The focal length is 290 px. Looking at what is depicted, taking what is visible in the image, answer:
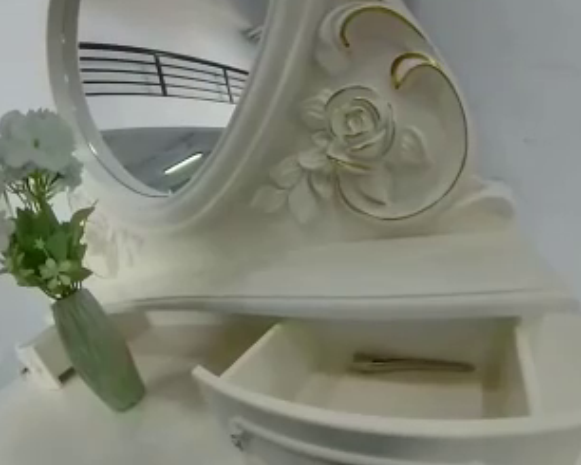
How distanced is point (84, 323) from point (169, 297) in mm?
78

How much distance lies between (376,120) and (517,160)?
115 mm

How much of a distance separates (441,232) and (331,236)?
0.330ft

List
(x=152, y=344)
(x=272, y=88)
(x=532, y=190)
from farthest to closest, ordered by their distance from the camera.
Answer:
(x=152, y=344)
(x=272, y=88)
(x=532, y=190)

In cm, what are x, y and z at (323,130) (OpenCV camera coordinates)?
(2.7, -8.8, 25.4)

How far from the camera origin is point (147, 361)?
1.031 ft

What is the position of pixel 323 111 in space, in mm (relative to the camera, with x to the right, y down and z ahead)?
(26, -103, 249)

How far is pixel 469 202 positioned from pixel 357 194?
0.093m

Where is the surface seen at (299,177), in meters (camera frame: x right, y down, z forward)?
(0.007, -0.051, 0.277)

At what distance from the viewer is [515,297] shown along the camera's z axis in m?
0.096

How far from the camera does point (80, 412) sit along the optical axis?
0.243m

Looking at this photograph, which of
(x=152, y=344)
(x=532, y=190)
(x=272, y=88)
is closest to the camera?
(x=532, y=190)

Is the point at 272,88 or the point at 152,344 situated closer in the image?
the point at 272,88

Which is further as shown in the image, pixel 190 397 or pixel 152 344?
pixel 152 344

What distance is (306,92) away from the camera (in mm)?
251

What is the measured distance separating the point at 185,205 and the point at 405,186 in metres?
0.241

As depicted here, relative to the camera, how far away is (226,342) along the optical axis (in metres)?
0.302

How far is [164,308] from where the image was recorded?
0.795ft

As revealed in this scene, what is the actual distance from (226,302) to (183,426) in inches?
4.42

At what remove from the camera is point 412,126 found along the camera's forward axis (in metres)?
0.224

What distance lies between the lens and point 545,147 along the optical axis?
18.3 cm

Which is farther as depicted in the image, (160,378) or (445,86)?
(160,378)

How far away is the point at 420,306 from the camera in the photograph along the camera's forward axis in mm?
113
